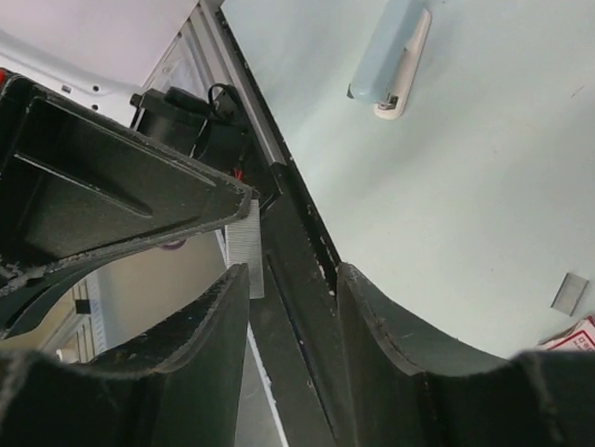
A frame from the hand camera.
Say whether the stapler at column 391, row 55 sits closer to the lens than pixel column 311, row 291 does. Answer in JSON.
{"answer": true}

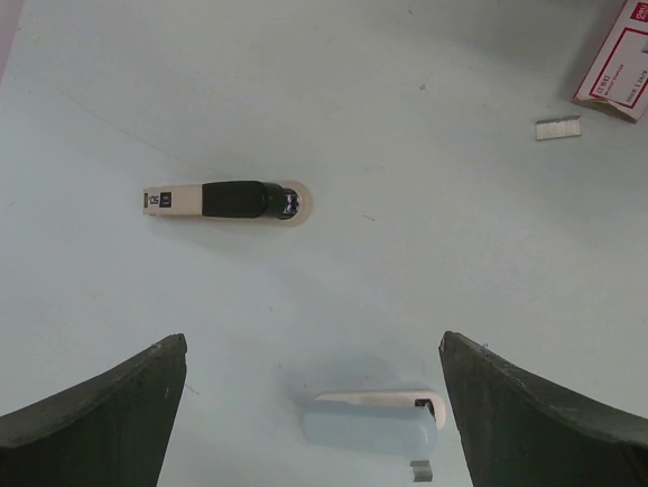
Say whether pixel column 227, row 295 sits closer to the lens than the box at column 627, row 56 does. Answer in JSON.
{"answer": false}

